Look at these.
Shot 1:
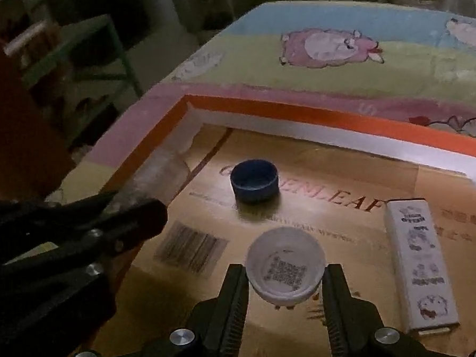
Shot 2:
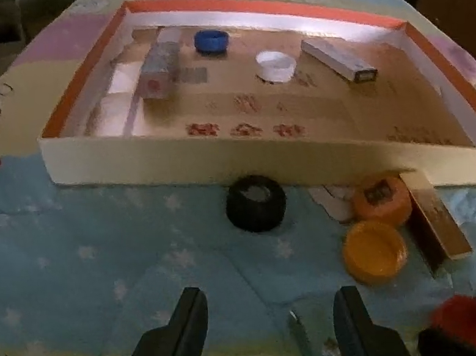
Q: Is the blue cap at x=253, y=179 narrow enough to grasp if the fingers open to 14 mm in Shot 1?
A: No
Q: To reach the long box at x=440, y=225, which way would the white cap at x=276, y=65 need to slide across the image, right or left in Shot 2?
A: right
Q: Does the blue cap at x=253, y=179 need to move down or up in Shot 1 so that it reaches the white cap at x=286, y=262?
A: down
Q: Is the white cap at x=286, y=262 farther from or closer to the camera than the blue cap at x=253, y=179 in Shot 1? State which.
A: closer
